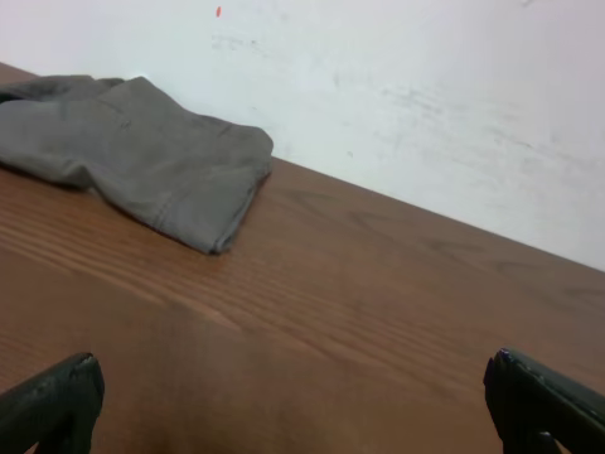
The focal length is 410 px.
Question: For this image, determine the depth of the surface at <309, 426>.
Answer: 268 mm

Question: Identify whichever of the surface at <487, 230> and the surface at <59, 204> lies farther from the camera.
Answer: the surface at <487, 230>

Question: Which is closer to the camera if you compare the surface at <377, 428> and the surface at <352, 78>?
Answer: the surface at <377, 428>

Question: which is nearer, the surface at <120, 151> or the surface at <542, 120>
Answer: the surface at <120, 151>

